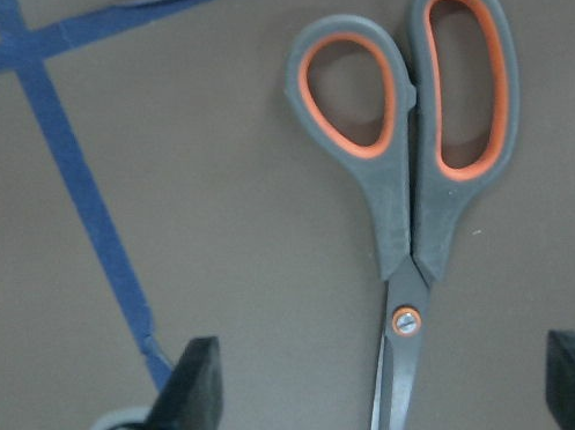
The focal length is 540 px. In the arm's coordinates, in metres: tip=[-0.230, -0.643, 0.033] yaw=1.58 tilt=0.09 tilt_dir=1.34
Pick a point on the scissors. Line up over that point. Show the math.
Scissors: at (413, 244)
Spot straight below the gripper: (363, 296)
Error right in the image ≈ 0.017 m
Error up in the image ≈ 0.022 m
Image right, in the arm's axes = (cos(yaw), sin(yaw)) = (cos(1.58), sin(1.58)) = (-0.009, 1.000)
Image up, in the arm's axes = (-sin(yaw), cos(yaw)) = (-1.000, -0.009)
Move = error right · image right + error up · image up = 0.017 · (-0.009, 1.000) + 0.022 · (-1.000, -0.009) = (-0.022, 0.017) m
Goal = tip + move = (-0.230, -0.643) + (-0.022, 0.017) = (-0.252, -0.626) m
Distance to move = √((-0.022)² + 0.017²) = 0.028 m
Lined up already (within 0.02 m)? 0.028 ≥ 0.02, so no
